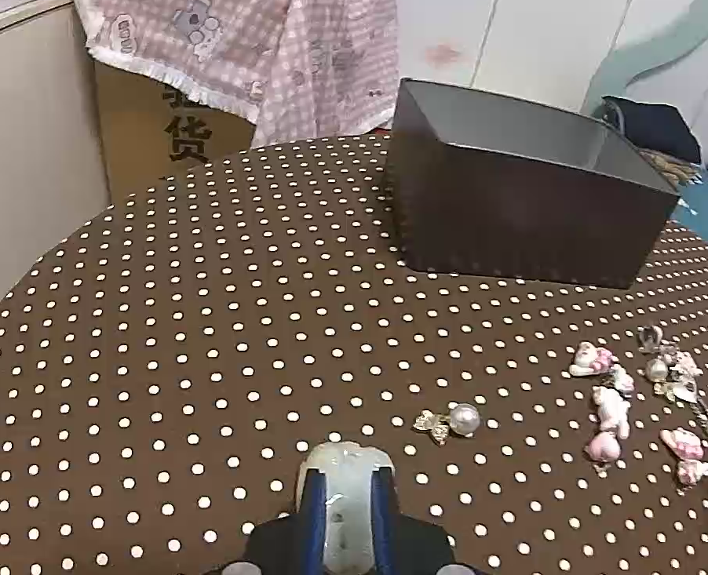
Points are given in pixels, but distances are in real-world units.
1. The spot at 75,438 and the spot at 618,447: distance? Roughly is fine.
20 centimetres.
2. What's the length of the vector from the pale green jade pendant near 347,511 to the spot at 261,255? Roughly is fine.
14 centimetres.
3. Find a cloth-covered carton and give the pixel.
233,41
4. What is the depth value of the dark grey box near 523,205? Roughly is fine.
21 centimetres.
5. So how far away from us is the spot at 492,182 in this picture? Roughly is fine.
20 centimetres.
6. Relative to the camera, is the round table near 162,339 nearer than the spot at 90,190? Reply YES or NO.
YES.
